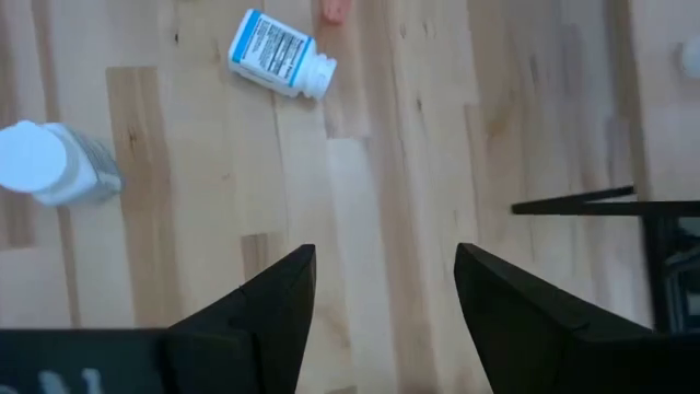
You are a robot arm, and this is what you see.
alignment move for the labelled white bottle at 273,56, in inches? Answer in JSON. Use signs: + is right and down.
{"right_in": -3.1, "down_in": -2.5}
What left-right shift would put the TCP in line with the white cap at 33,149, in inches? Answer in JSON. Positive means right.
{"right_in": -7.7}
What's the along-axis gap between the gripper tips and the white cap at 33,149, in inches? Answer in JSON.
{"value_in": 4.0}
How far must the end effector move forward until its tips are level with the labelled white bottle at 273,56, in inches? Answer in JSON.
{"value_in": 8.4}
